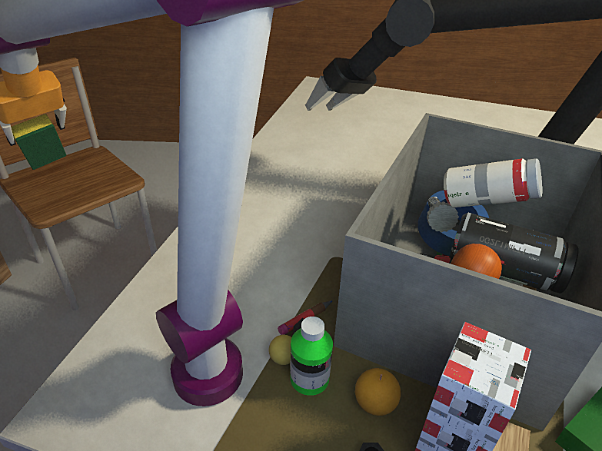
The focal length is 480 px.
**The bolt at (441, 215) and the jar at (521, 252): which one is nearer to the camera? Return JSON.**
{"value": "jar"}

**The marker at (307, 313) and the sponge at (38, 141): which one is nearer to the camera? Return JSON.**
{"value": "marker"}

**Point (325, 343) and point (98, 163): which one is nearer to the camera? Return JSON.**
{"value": "point (325, 343)"}

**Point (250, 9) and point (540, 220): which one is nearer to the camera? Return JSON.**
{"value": "point (250, 9)"}

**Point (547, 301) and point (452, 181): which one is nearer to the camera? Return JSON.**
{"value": "point (547, 301)"}

